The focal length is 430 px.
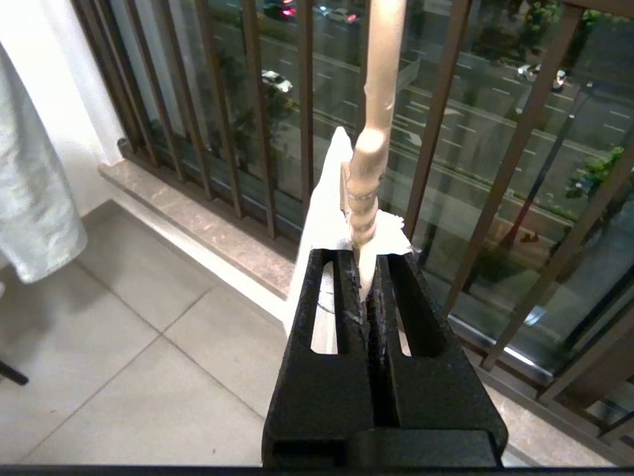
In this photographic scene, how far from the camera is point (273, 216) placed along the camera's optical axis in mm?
1164

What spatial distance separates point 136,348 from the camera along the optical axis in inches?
54.13

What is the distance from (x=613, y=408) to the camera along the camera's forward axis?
80.4 cm

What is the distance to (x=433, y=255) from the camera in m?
0.89

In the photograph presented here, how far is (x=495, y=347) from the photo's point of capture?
883 mm

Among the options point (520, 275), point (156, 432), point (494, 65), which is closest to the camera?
point (494, 65)

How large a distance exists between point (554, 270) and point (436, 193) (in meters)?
0.23

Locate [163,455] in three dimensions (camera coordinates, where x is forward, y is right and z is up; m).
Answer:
(1.169, -0.421, -0.595)

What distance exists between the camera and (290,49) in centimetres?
78.1

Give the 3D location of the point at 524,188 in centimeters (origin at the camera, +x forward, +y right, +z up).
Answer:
(65.0, 31.6, 7.6)

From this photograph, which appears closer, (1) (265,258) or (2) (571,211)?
(2) (571,211)

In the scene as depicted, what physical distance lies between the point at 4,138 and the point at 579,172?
3.158 ft

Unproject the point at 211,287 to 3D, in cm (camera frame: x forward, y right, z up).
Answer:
(148.0, -36.6, -17.0)

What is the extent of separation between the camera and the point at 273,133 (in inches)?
38.62

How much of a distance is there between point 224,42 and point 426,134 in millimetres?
473

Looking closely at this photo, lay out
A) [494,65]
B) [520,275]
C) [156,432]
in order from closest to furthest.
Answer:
[494,65], [520,275], [156,432]

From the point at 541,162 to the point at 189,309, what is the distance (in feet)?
3.83

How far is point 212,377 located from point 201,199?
0.54 m

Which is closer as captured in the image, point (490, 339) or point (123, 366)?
point (490, 339)

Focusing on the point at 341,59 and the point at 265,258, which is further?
the point at 265,258

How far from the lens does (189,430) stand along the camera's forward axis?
1.20m

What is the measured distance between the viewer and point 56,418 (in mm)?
1266

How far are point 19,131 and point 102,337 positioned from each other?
0.82m
